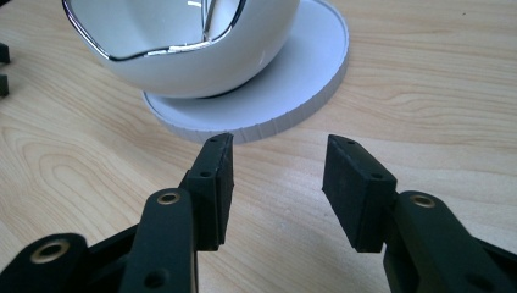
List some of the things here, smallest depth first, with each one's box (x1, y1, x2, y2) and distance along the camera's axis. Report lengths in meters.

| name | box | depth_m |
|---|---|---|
| white bowl | [62, 0, 299, 98] | 0.126 |
| light grey round tray | [143, 0, 349, 143] | 0.182 |

